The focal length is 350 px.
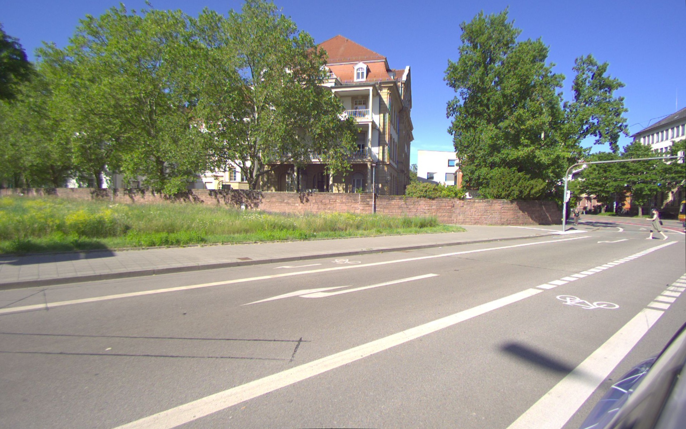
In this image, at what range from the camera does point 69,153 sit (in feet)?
125

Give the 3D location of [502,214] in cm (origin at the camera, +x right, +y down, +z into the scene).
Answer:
(1474, 33, 3178)

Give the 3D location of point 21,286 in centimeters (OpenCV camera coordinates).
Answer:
(-586, 135, 656)

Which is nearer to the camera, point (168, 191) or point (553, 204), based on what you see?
point (168, 191)

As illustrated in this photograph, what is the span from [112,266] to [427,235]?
13.8 m

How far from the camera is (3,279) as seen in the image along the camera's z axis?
6586mm

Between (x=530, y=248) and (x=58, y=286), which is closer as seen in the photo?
(x=58, y=286)

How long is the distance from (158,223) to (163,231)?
133cm

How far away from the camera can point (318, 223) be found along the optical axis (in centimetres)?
1718

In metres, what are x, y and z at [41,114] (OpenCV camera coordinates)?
(-30.36, -9.39, 36.30)

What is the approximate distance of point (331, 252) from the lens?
37.1 feet

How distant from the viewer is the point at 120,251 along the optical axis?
388 inches

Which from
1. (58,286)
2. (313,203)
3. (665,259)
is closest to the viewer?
(58,286)

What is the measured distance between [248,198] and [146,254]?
23.5 m

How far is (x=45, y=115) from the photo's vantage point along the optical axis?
3469 cm

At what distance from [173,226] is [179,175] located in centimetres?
2367

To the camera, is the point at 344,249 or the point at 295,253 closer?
the point at 295,253

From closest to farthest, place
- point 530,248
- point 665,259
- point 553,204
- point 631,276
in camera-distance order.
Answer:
point 631,276 → point 665,259 → point 530,248 → point 553,204

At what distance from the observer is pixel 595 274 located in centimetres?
867

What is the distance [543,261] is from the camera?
1079 centimetres

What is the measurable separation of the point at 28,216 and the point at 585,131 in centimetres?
3880

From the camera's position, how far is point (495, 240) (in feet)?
59.5

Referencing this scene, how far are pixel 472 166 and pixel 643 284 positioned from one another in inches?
1971
